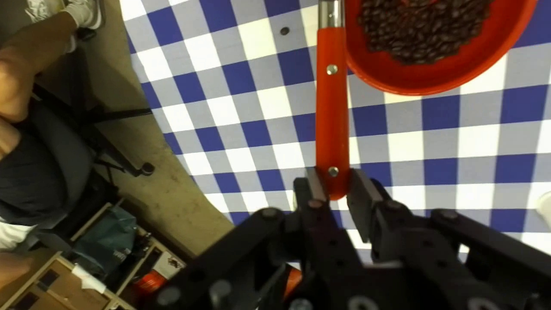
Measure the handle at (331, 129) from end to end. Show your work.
Real span ~ 9.1 cm
Edges: (330, 27), (333, 200)
Span in pixels = sqrt((333 - 330)**2 + (200 - 27)**2) = 173 px
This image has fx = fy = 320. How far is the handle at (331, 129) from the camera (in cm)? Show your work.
Distance = focal length * real span / span in pixels = 320 * 9.1 / 173 = 16.8 cm
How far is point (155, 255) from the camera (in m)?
1.755
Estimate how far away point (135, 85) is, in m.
1.445
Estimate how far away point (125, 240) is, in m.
1.641
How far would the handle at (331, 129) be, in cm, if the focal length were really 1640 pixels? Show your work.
Distance = focal length * real span / span in pixels = 1640 * 9.1 / 173 = 86.3 cm
